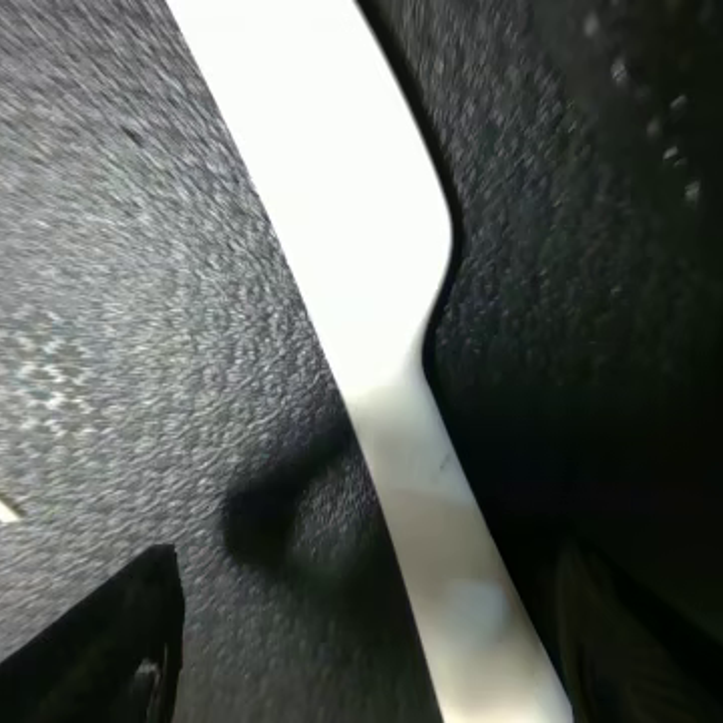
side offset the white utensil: Left by 10 mm
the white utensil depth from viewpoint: 82 mm
